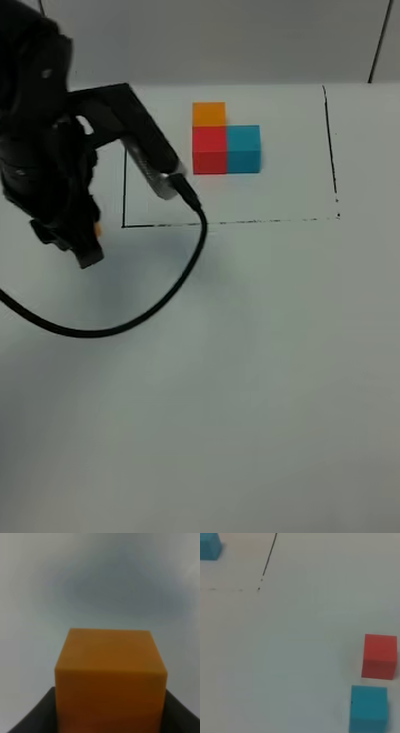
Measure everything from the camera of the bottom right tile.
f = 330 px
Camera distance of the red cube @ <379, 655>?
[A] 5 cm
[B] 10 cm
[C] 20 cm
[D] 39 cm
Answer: [D] 39 cm
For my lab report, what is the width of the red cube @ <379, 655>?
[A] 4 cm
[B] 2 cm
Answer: [A] 4 cm
